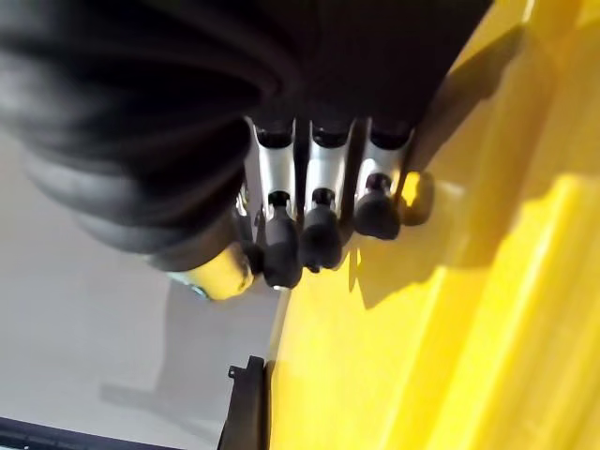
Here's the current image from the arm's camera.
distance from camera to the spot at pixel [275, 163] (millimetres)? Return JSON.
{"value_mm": 109}
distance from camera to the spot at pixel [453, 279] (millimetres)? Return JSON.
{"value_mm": 74}
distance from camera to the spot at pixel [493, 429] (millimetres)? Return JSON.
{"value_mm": 69}
